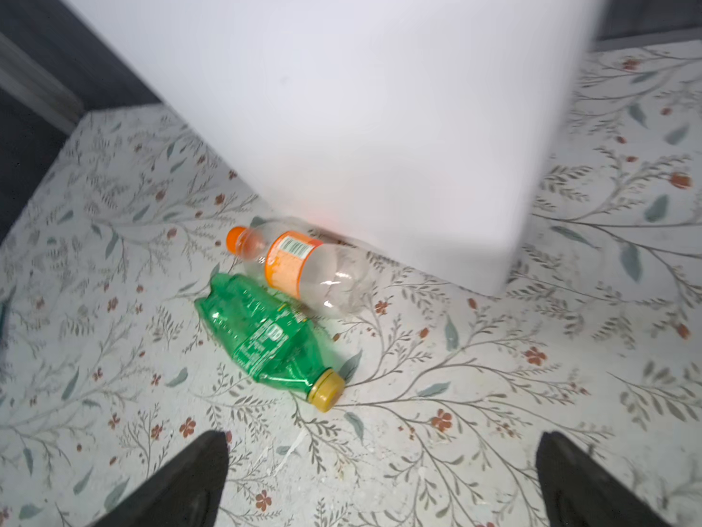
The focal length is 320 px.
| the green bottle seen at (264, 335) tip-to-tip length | 0.15 meters |
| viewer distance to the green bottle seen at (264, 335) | 0.28 meters |
